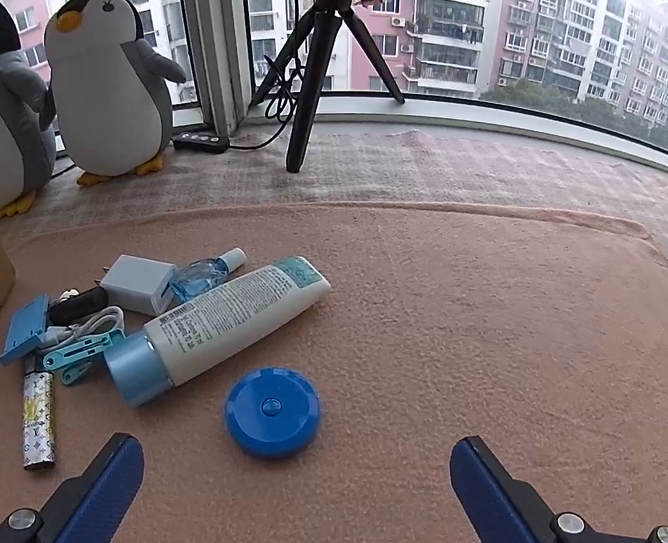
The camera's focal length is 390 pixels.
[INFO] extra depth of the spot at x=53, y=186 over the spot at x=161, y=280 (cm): 14.0
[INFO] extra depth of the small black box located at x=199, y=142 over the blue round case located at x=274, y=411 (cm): 21.7
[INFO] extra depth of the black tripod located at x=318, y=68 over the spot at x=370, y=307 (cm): 7.6
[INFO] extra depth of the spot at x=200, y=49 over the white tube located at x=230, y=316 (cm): 15.3
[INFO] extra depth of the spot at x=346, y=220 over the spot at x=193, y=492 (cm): 15.2
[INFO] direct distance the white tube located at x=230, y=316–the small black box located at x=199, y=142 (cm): 27.1
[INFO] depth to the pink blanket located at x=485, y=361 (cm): 22.9
